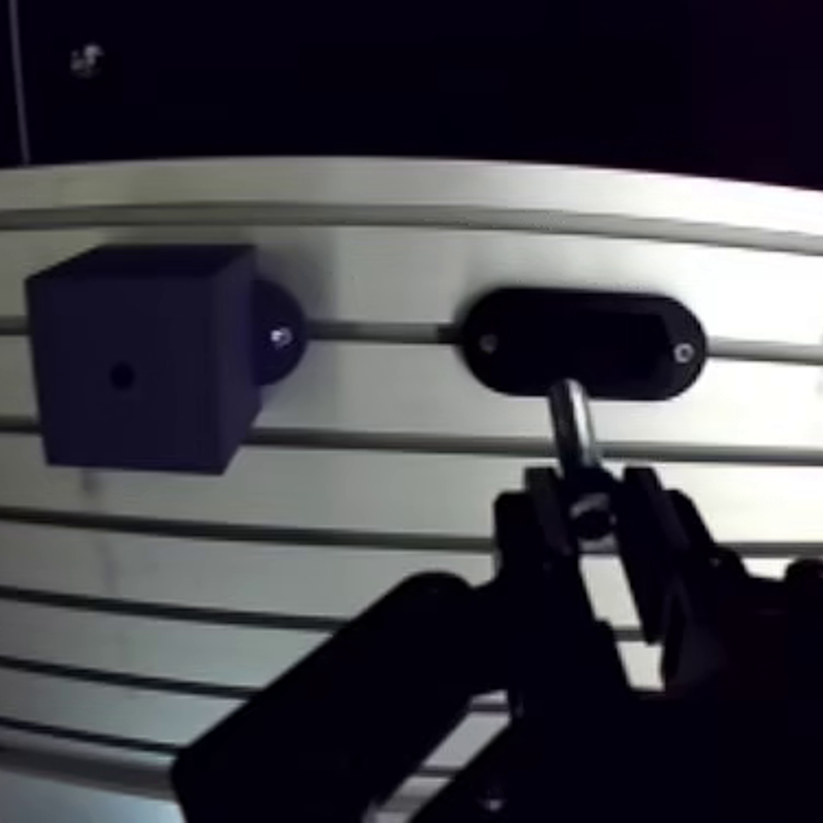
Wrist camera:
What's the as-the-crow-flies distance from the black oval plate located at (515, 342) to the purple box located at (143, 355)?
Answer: about 149mm
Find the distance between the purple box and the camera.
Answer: about 287mm
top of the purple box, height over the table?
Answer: about 73mm
